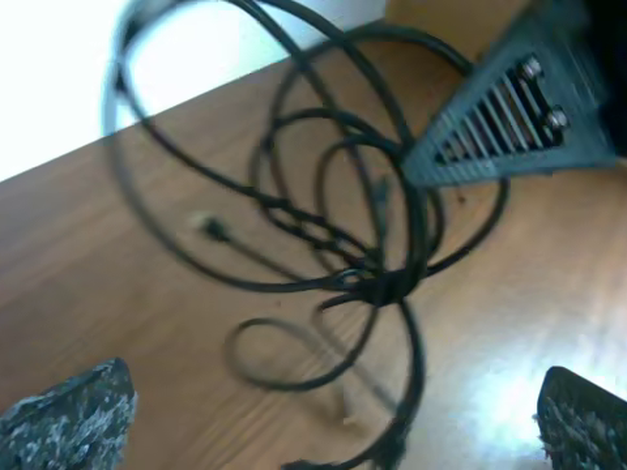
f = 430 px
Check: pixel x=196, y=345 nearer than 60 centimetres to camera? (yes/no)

Yes

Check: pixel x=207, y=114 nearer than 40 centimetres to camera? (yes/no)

No

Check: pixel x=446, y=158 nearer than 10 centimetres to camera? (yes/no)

No

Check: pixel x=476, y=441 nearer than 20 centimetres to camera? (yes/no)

No

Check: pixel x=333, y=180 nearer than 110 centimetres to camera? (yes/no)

Yes

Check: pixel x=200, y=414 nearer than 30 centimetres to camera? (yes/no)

No

